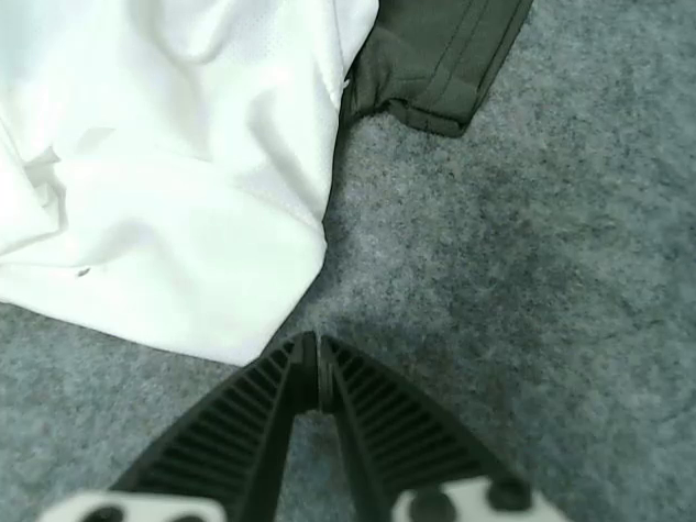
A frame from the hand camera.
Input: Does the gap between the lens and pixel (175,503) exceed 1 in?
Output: Yes.
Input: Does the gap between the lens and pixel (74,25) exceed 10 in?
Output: No.
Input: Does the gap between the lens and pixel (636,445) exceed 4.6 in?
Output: Yes.
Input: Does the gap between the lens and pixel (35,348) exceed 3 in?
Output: Yes.
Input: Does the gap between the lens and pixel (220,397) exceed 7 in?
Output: No.
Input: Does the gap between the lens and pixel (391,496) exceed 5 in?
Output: No.
